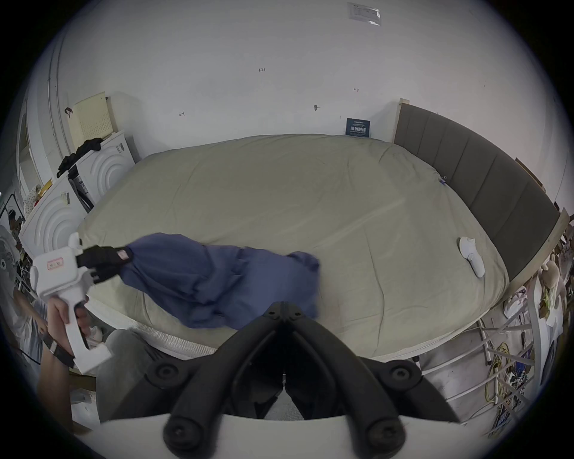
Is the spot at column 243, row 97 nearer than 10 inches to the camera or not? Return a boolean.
False
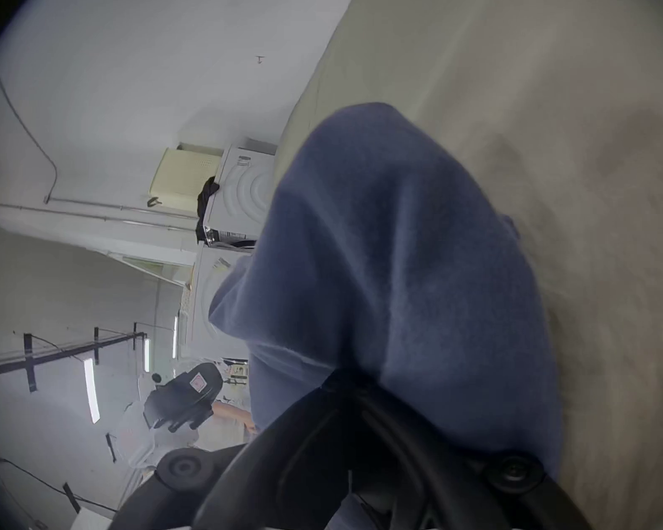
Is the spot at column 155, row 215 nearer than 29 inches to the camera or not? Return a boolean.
False
